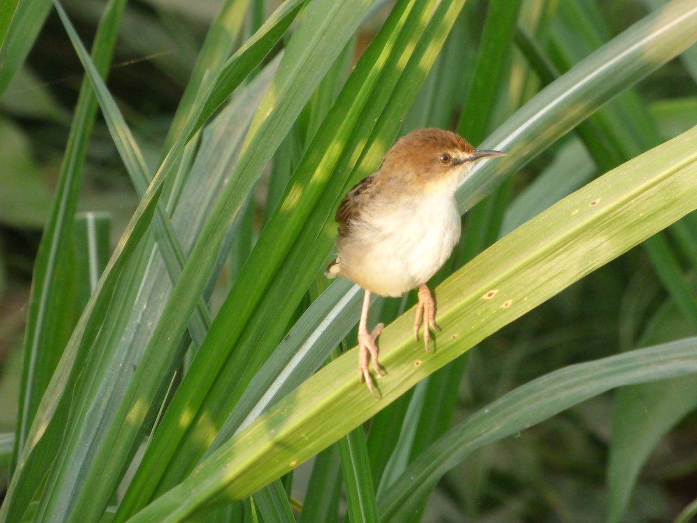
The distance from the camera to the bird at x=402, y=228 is 306 mm.
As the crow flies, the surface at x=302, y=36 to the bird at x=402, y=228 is 68 mm.
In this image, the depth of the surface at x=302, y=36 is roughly 262 mm.
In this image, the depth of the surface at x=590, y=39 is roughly 365 mm.
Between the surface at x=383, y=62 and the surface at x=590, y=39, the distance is 124 mm.
